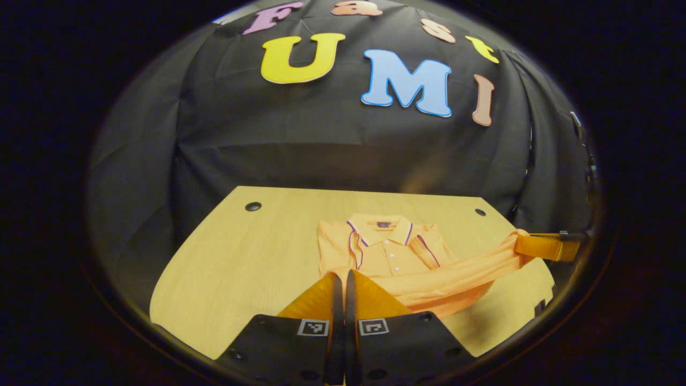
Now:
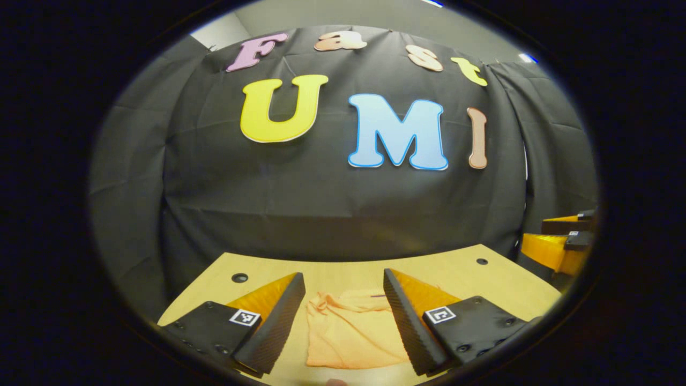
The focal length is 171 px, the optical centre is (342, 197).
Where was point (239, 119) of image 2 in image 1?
[259, 67]
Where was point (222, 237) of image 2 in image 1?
[237, 170]
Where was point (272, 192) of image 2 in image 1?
[290, 125]
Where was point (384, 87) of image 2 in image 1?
[397, 47]
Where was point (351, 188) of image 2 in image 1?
[362, 123]
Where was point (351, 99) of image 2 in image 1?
[366, 53]
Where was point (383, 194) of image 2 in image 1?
[391, 131]
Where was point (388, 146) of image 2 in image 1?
[398, 91]
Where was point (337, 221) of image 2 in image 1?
[348, 151]
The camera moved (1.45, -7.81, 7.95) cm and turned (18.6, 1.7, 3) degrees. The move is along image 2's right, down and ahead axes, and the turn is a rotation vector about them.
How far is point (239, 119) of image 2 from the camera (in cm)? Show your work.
Match in image 1: (259, 67)
Lens distortion: too large to triangulate
Estimated depth ≈ 50.7 cm
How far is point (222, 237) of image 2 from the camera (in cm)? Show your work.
Match in image 1: (237, 170)
Lens distortion: too large to triangulate
Estimated depth ≈ 56.2 cm
